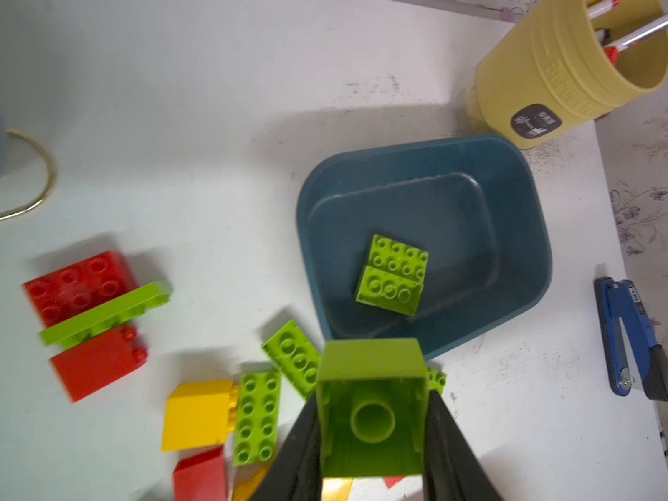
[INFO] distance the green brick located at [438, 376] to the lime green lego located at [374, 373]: 23.4 cm
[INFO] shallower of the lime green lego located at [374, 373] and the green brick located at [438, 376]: the lime green lego
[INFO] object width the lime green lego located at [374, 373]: 3.3 cm
